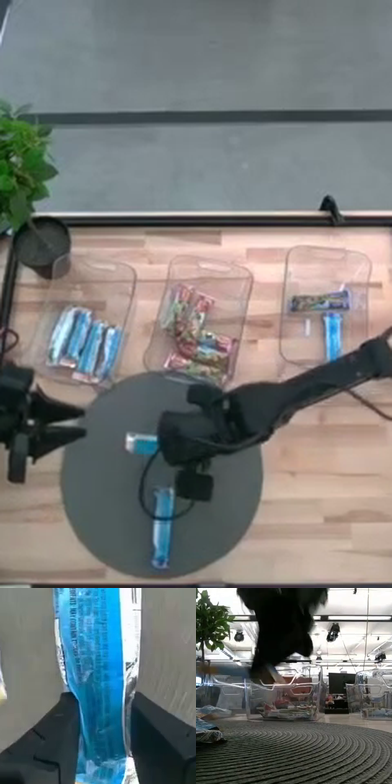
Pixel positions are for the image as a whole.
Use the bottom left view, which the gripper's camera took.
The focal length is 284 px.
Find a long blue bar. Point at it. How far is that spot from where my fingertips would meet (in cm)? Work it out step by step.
Where the fingertips would meet: at (110, 708), depth ≈ 10.9 cm
Long blue bar: at (96, 635), depth ≈ 9.6 cm
Forward = object depth - fingertip depth = 9.6 - 10.9 = -1.3 cm
Right of the fingertips ≈ -0.6 cm
Down from the fingertips ≈ -2.7 cm
Total distance = √(forward² + right² + down²) = √((-1.3)² + (-0.6)² + (-2.7)²) = 3.1 cm
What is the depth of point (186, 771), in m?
0.060
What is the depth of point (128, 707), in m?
0.097
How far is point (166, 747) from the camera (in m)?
0.070
